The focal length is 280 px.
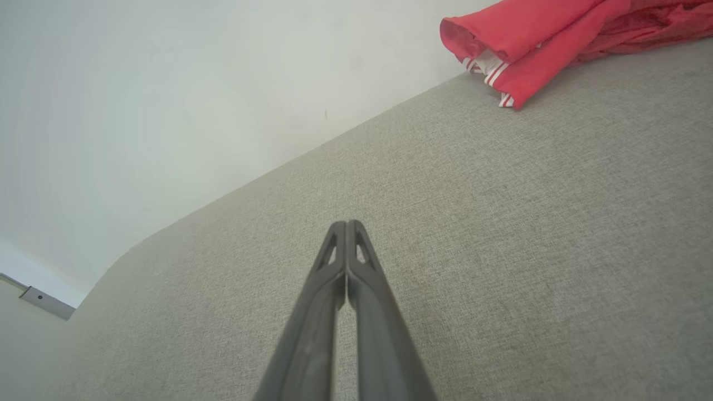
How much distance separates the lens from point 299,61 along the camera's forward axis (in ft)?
1.727

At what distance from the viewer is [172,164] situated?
0.648 meters

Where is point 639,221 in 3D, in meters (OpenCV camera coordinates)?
(0.147, -0.001, 0.138)

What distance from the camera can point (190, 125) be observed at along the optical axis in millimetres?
596

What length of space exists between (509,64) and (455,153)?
10.6 cm

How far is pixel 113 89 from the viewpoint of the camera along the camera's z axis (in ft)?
1.794

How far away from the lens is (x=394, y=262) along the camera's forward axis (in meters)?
0.191

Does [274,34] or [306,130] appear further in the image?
[306,130]

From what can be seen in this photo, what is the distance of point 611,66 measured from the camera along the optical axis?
0.754ft

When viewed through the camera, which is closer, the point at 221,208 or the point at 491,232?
the point at 491,232

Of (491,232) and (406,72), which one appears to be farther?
(406,72)

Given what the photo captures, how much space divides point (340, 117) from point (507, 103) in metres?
0.396

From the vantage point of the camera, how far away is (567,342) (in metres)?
0.121

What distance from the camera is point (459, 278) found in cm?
16.3

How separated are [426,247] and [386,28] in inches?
18.97

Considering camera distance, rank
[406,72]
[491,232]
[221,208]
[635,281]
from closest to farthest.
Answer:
[635,281] < [491,232] < [221,208] < [406,72]

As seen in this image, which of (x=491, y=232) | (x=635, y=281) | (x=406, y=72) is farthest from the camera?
(x=406, y=72)

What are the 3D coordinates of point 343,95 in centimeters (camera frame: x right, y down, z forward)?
(-2.7, -26.1, 56.4)

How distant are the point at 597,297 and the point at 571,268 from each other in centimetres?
1.8

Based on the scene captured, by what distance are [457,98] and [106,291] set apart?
56.2cm

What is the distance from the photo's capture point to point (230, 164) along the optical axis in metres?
0.652

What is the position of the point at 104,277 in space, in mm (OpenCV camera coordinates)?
(-436, 95, 464)

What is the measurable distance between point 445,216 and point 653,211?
11.0 cm
